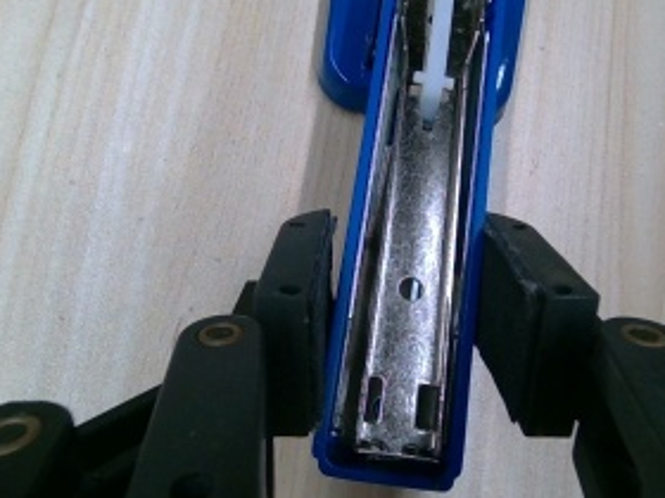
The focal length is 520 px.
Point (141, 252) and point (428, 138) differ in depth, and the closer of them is point (428, 138).
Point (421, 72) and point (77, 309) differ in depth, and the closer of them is point (421, 72).
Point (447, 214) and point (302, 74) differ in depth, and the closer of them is point (447, 214).
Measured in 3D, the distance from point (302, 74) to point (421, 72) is 5.3 cm.
